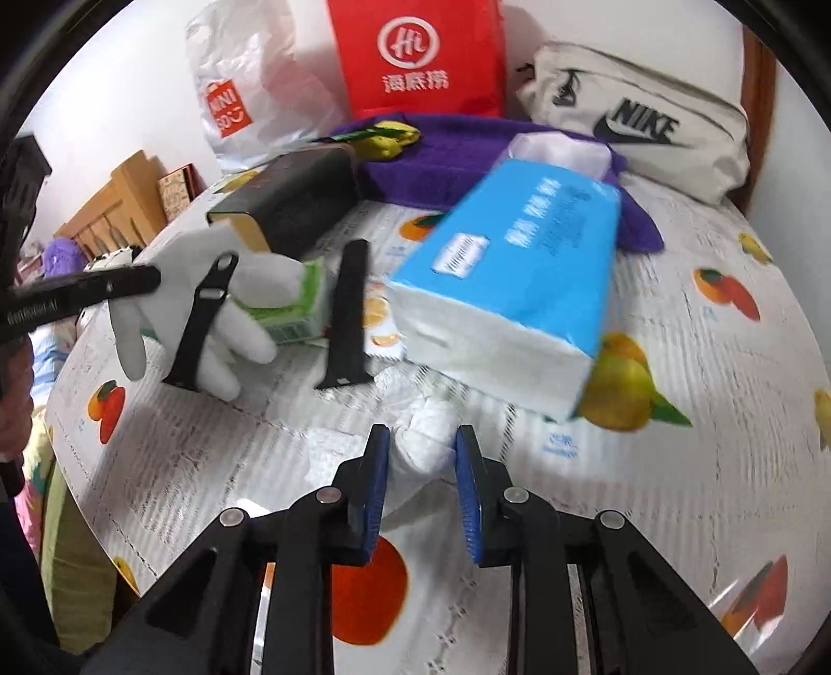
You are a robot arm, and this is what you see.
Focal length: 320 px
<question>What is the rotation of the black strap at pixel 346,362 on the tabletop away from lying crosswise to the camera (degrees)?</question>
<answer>89</answer>
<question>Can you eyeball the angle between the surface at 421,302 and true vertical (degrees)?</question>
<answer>2</answer>
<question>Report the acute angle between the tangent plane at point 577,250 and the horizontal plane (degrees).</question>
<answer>4</answer>
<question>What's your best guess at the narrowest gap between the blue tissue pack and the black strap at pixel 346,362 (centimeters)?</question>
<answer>2</answer>
